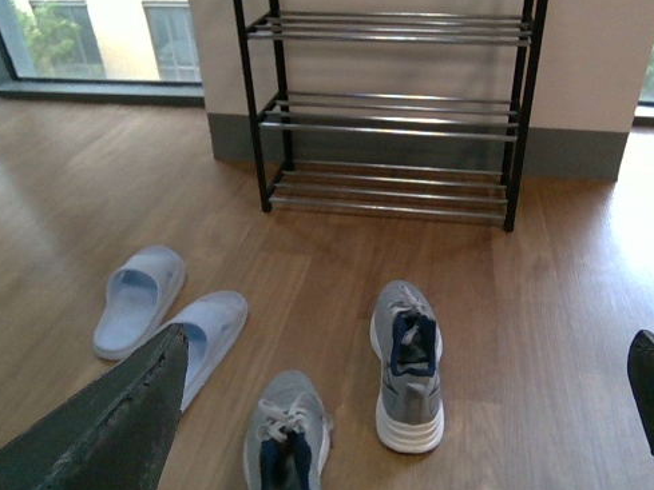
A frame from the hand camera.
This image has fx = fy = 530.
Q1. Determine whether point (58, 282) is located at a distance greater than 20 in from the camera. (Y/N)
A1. Y

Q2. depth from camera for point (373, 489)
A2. 0.637 m

